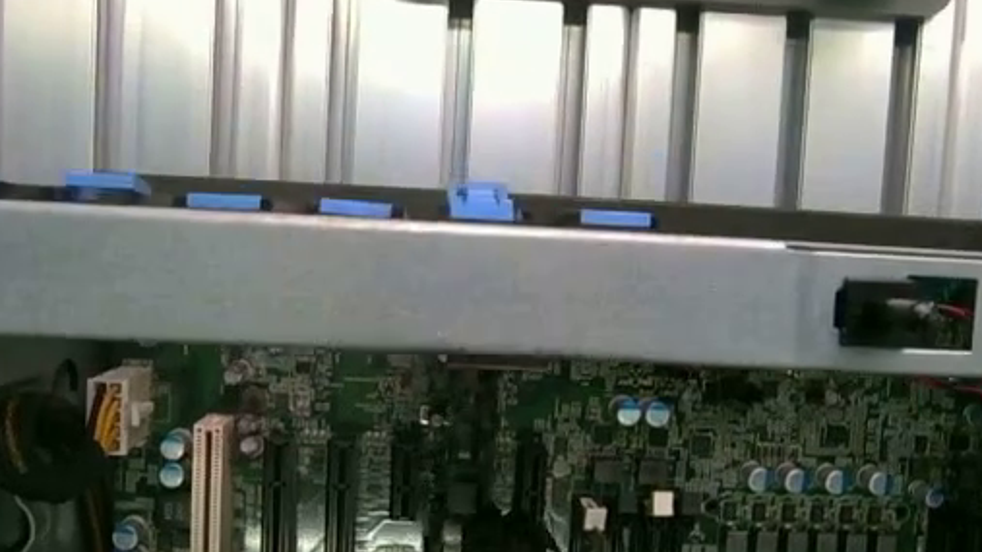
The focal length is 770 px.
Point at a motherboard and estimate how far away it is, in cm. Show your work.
Position in the image: (775, 494)
Edges: (114, 504), (932, 510)
Apparent size = sqrt((932 - 114)^2 + (510 - 504)^2) = 818 px
Actual size ≈ 27.5 cm
Distance from the camera = focal length * actual size / apparent size = 770 * 27.5 / 818 = 25.9 cm
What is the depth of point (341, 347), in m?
0.098
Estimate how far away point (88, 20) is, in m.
0.254
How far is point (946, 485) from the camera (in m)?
0.257
